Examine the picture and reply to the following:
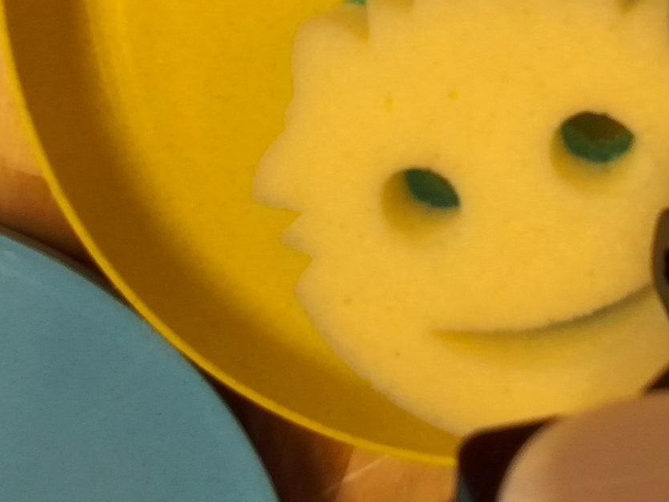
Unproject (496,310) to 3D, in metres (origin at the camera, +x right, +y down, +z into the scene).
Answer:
(0.032, 0.012, 0.166)

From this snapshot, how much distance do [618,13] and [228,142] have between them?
0.117 meters

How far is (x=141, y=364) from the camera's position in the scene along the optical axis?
25.6 centimetres

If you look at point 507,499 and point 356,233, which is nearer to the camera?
point 507,499

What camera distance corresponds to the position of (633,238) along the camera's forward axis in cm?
15.7

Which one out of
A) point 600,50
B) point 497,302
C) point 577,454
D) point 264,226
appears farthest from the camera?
point 264,226

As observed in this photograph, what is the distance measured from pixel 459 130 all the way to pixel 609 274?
0.040m

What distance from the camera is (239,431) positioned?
0.780 feet

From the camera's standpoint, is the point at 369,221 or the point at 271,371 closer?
the point at 369,221

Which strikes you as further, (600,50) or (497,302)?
(497,302)

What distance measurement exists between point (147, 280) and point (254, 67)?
0.062 metres

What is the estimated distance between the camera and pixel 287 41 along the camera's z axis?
0.220 m

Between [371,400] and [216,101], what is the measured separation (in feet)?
0.310

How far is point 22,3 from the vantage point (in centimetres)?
20.4

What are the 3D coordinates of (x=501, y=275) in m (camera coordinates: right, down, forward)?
(0.032, 0.005, 0.163)

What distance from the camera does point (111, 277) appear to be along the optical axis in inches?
8.77

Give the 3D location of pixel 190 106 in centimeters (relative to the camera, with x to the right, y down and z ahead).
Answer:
(-3.8, -3.8, 22.7)

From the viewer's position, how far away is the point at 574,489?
0.071m

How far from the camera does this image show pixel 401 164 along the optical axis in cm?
16.0

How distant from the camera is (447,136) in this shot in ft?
0.512

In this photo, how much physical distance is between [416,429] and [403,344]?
78 millimetres

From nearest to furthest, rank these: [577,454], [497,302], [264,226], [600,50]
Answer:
[577,454] < [600,50] < [497,302] < [264,226]

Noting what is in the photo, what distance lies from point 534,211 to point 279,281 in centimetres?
10.3
